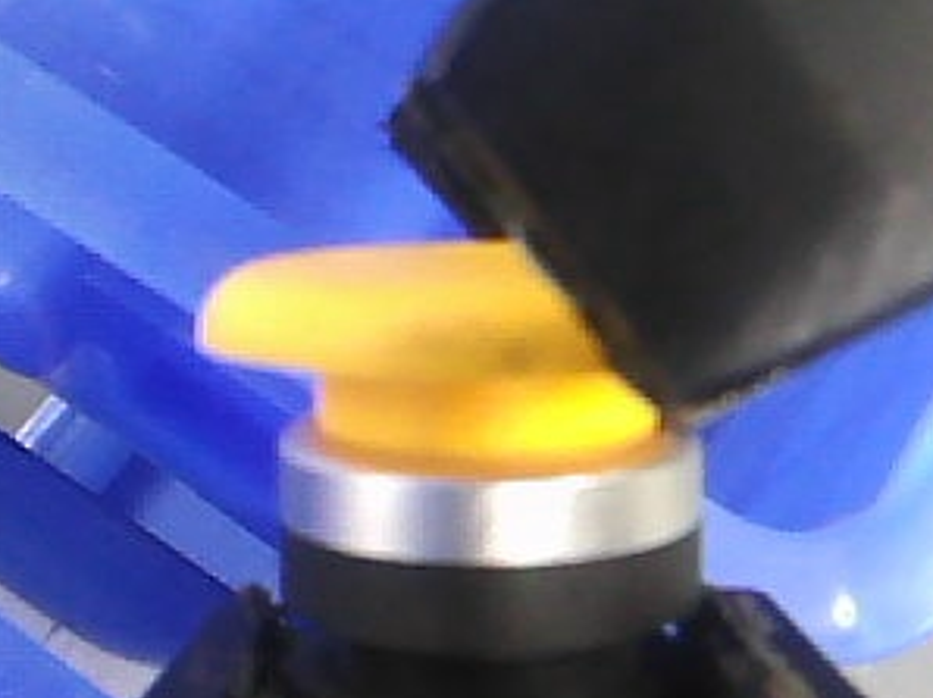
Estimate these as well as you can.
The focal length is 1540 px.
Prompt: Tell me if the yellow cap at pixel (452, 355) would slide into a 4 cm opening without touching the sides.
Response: yes

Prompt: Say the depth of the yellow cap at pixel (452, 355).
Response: about 9.8 cm

